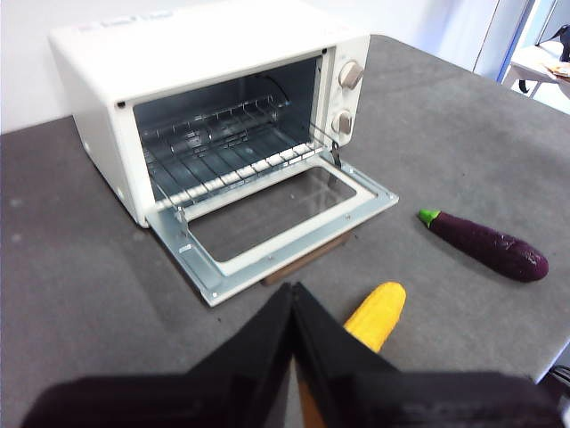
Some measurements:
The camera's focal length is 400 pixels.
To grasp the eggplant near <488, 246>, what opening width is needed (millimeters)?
About 43 millimeters across.

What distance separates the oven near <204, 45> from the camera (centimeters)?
Its depth is about 47.9 centimeters.

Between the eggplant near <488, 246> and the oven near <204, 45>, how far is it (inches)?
My estimate is 16.7 inches.

